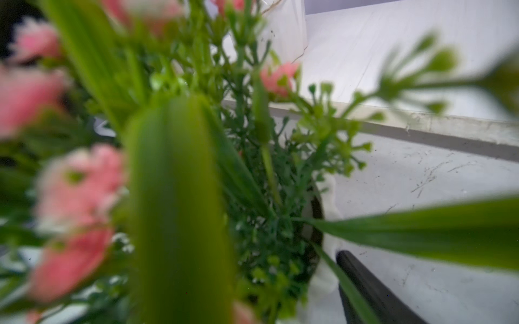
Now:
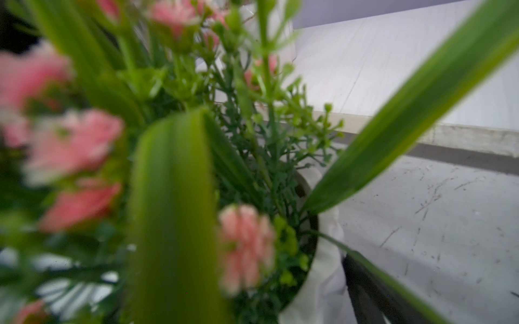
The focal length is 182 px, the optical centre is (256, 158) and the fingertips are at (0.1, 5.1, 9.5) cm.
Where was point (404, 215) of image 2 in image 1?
[402, 193]
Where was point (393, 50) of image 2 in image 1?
[402, 41]
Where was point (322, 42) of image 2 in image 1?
[333, 30]
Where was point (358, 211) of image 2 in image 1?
[361, 190]
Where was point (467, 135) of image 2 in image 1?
[459, 124]
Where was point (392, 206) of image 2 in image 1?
[392, 186]
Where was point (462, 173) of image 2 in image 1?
[457, 158]
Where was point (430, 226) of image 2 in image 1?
[423, 203]
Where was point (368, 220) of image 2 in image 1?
[369, 198]
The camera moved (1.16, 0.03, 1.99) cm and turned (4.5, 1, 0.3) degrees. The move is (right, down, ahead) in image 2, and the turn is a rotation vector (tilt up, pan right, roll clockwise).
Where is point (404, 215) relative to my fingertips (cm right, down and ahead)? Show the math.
Same point in image 1: (402, 193)
Lens distortion: small
Without the rotation = (402, 193) rotated by (-4.5, -1, -0.3) degrees = (400, 207)
Shift in y = 207 − 215 = -8 px, too small to triangulate
Depth by eye ≈ 13.6 cm
Right of the camera ≈ 11.1 cm
Down from the camera ≈ 4.0 cm
From the fingertips = (right, down, depth) − fingertips = (11.1, 4.0, 13.6) − (0.1, 5.1, 9.5) = (11.0, -1.1, 4.1) cm
Between the fingers? no
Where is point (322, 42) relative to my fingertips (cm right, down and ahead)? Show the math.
Same point in image 1: (333, 30)
Lens distortion: small
Without the rotation = (333, 30) rotated by (-4.5, -1, -0.3) degrees = (325, 51)
Shift in y = 51 − 42 = 9 px, too small to triangulate
Depth by eye ≈ 23.2 cm
Right of the camera ≈ 8.4 cm
Down from the camera ≈ -13.9 cm
From the fingertips = (right, down, depth) − fingertips = (8.4, -13.9, 23.2) − (0.1, 5.1, 9.5) = (8.3, -19.0, 13.7) cm
Between the fingers? no
